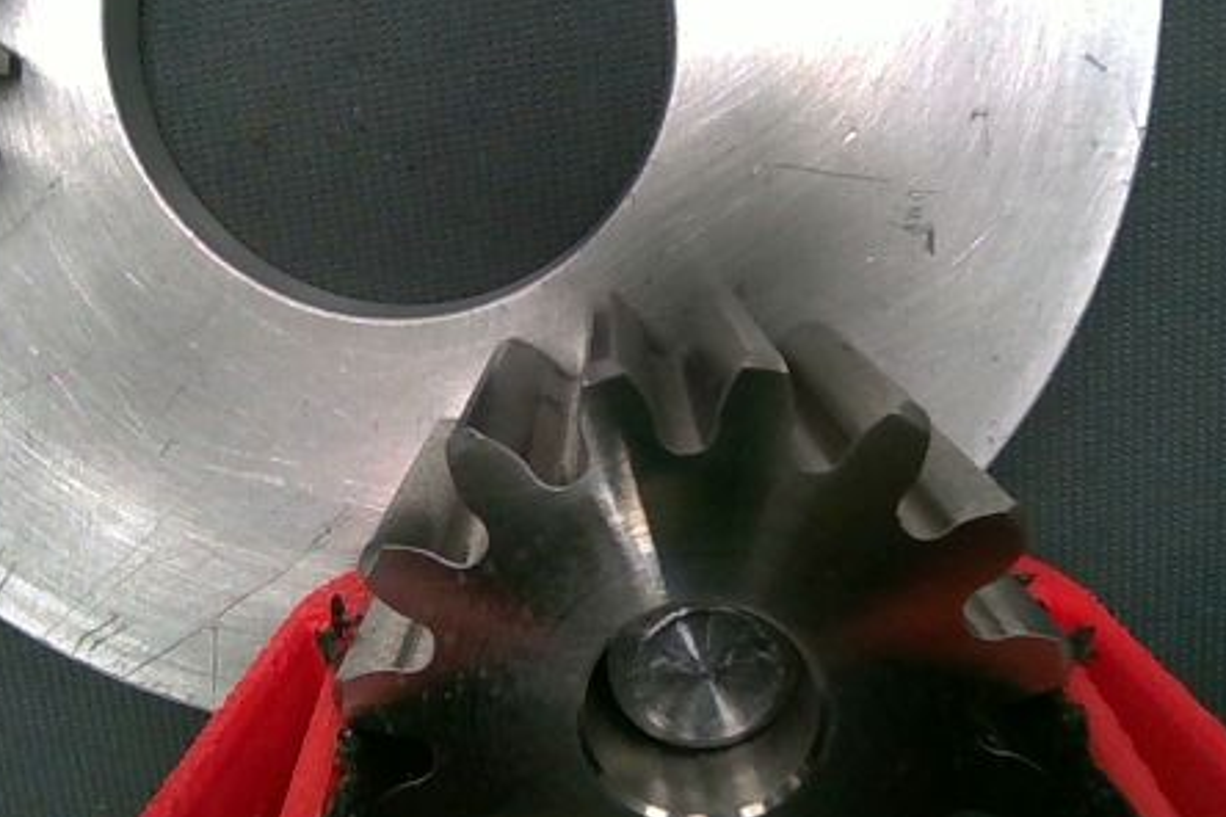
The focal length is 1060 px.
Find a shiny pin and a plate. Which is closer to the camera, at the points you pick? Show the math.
Shiny pin: pixel (702, 683), depth: about 7.4 cm
Plate: pixel (909, 81), depth: about 9.8 cm
Comparison: 7.4 < 9.8
Closer: shiny pin
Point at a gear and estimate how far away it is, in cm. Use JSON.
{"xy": [702, 547], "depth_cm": 6.9}
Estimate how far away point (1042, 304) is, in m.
0.10
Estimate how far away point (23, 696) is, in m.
0.12
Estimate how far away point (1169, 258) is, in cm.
10.9
